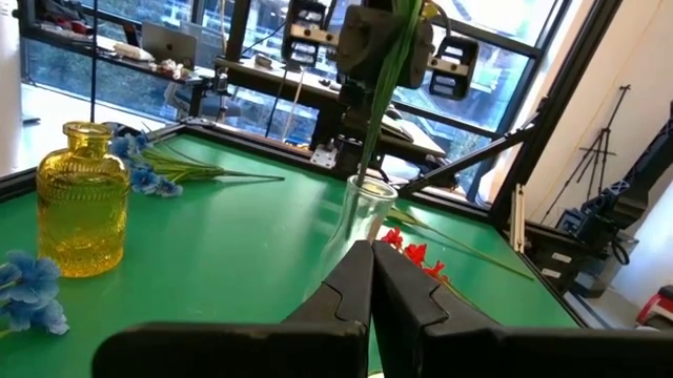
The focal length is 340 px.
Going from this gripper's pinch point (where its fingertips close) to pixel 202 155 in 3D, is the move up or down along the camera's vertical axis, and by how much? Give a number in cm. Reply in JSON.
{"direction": "up", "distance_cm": 9.4}

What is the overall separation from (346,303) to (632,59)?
3563mm

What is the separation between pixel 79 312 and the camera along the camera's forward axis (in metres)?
0.278

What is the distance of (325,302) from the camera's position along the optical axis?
6.4 centimetres

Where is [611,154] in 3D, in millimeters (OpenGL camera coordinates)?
(2344, 334, -2899)

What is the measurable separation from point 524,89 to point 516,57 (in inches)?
11.29

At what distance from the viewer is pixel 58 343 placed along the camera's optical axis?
0.818ft

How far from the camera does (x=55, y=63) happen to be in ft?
8.638

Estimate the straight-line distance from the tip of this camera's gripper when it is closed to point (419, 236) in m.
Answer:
0.539

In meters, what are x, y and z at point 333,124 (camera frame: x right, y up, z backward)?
(-0.019, 0.249, -1.228)

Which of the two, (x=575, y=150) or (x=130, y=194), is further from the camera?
(x=575, y=150)

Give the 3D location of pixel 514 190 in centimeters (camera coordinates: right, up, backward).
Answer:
(40.1, 0.7, -77.4)

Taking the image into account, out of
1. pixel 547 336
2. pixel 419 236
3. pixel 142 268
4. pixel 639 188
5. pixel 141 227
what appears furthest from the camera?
pixel 639 188

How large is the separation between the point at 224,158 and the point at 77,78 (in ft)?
9.231

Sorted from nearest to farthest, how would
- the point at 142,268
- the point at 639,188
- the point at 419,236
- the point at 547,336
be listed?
the point at 547,336, the point at 142,268, the point at 419,236, the point at 639,188

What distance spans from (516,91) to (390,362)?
3434 mm

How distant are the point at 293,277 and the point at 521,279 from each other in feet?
1.351

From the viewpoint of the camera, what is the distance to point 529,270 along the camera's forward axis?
0.631 meters

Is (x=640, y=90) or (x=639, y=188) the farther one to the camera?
(x=640, y=90)

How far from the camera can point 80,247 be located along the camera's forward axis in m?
0.298

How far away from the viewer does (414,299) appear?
0.213 feet

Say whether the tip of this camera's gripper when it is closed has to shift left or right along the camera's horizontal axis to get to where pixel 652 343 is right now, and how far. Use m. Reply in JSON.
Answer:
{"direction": "right", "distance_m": 0.022}

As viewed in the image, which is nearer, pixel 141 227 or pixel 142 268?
pixel 142 268

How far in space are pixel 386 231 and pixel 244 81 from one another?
81.6 cm

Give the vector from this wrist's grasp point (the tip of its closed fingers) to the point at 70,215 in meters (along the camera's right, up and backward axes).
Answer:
(-0.237, 0.000, -0.176)

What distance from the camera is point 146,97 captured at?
2617 millimetres

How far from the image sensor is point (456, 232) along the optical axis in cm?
70.7
